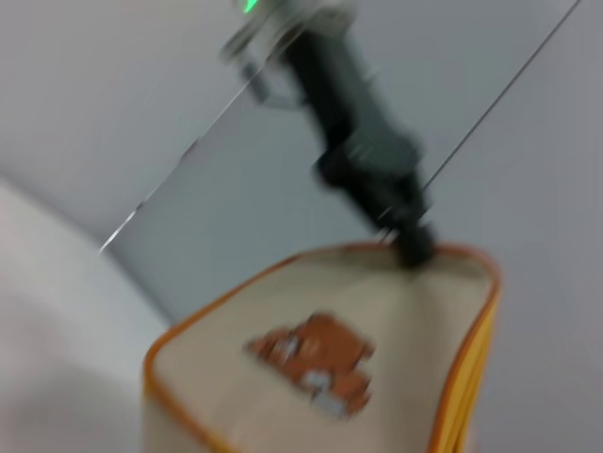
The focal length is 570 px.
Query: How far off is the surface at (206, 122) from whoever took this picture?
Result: 96 cm
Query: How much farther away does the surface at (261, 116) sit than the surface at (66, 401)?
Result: 55 cm
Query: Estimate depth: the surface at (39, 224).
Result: 78 cm
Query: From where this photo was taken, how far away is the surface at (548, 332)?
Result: 60 cm
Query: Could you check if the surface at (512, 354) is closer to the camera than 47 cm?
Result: no
